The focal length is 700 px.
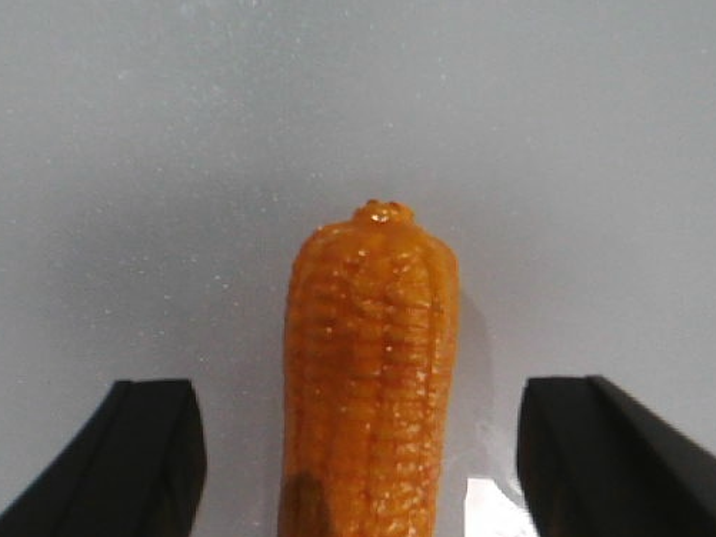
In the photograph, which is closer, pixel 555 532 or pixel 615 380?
pixel 555 532

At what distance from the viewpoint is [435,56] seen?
0.214 metres

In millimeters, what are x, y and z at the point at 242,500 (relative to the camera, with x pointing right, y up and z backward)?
(-34, -68, -210)

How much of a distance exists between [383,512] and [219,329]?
7.8 centimetres

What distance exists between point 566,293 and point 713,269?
0.138ft

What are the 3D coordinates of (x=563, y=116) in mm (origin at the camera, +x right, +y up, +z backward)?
(61, 46, -211)

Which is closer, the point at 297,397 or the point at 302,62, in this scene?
the point at 297,397

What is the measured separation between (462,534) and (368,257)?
0.092m

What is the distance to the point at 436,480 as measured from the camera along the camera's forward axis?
0.568 feet

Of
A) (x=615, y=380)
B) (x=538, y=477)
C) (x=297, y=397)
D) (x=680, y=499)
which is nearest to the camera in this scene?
(x=680, y=499)

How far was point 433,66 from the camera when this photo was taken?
0.214 m

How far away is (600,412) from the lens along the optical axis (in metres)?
0.100

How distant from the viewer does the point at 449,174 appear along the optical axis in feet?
0.695

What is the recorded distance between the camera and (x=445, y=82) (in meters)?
0.213

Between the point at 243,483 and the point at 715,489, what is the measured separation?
0.508 feet

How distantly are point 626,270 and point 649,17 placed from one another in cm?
7.6

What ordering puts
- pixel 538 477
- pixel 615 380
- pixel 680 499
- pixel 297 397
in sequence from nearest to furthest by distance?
pixel 680 499 < pixel 538 477 < pixel 297 397 < pixel 615 380

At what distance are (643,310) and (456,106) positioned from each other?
0.081 metres

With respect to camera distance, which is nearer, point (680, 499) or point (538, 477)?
point (680, 499)

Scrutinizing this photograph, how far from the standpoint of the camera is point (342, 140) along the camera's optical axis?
21.4 cm

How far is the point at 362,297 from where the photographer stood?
16.6 cm

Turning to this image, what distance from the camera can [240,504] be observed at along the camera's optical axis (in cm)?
21.0

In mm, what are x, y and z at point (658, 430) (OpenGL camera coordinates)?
(38, -20, -91)
